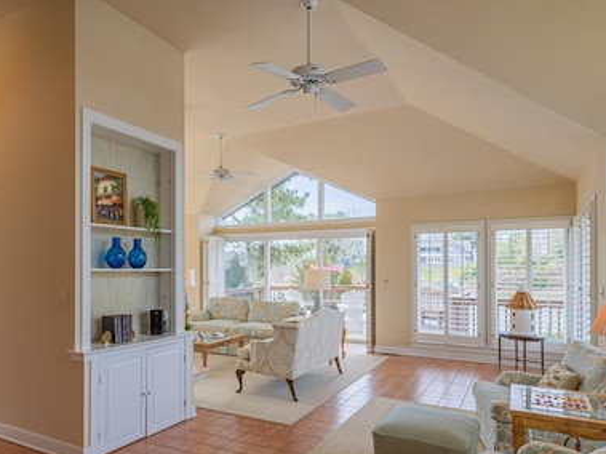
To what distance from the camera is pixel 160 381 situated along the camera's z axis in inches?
162

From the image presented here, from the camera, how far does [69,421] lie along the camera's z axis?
3365mm

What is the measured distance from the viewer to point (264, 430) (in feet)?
14.1

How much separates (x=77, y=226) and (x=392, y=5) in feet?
9.92

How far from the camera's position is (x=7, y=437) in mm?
3644

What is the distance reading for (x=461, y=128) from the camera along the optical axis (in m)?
7.05

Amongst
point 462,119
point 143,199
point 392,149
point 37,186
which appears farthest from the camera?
point 392,149

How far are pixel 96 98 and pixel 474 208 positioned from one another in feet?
20.8

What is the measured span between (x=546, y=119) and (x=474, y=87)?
750mm

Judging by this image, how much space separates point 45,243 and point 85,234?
1.29 feet

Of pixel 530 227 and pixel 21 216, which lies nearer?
pixel 21 216

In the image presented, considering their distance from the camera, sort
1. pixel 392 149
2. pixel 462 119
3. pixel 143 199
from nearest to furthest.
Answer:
pixel 143 199
pixel 462 119
pixel 392 149

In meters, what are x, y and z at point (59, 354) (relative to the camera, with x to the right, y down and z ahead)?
(-1.93, 1.01, 3.45)

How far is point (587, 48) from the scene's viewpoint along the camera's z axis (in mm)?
3901

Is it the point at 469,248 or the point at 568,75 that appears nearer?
the point at 568,75

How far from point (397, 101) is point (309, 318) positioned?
10.5 feet

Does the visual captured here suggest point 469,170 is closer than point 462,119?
No

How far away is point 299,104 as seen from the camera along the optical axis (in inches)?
267

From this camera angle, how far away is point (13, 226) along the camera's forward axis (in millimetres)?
3763

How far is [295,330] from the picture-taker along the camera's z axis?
17.8 ft

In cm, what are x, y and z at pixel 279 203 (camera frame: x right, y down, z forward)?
(-56, -48, 1029)

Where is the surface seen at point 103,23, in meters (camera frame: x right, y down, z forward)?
(-1.65, -1.67, 3.81)

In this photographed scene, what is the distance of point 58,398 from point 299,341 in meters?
2.77
